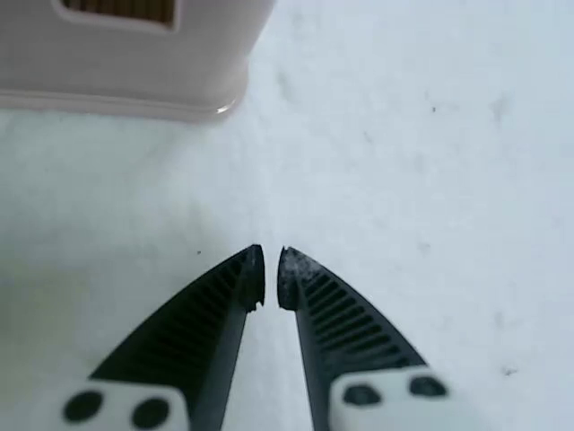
- Length of the straight line joining the spot at pixel 386,361 and the spot at pixel 462,127? Use meters. Round it. Leave out the unit.
= 0.15
- Now find how far the spot at pixel 490,313 is from the spot at pixel 141,223. Use meters. Round it. Leave out the unit.
= 0.16
- Roughly how far is the spot at pixel 44,335 from the spot at pixel 269,231 in the actual scene? Use meters. Round it. Leave out the unit.
= 0.08
